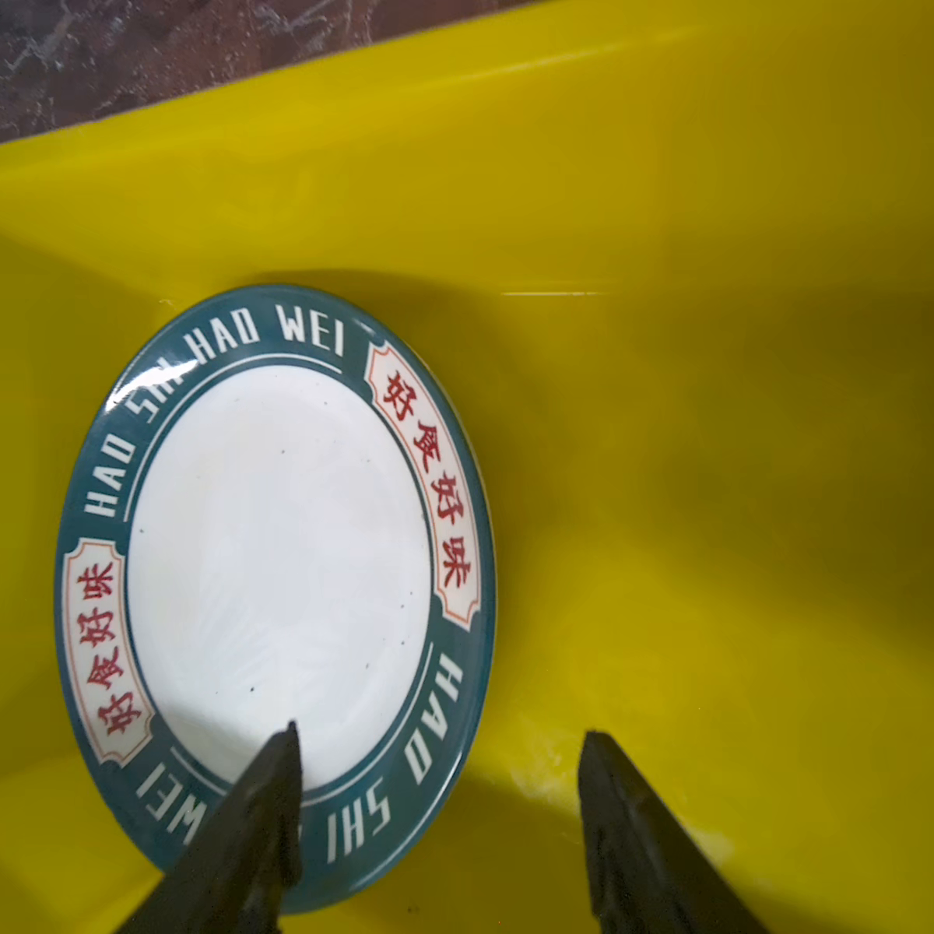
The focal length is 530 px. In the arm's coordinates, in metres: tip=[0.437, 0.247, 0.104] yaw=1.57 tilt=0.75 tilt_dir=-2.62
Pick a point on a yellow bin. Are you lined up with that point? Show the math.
Yellow bin: at (777, 264)
Spot straight below the gripper: (540, 664)
Offset right in the picture: about 0.073 m
Offset up in the picture: about 0.105 m
Picture right, in the arm's axes = (cos(yaw), sin(yaw)) = (cos(1.57), sin(1.57)) = (0.001, 1.000)
Picture up, in the arm's axes = (-sin(yaw), cos(yaw)) = (-1.000, 0.001)
Move = offset right * picture right + offset up * picture up = 0.073 * (0.001, 1.000) + 0.105 * (-1.000, 0.001) = (-0.105, 0.073) m
Target = tip + move = (0.437, 0.247) + (-0.105, 0.073) = (0.332, 0.320) m
Length of the move = sqrt((-0.105)^2 + 0.073^2) = 0.128 m
Lined up (within 0.02 m)? 0.128 >= 0.02, so no
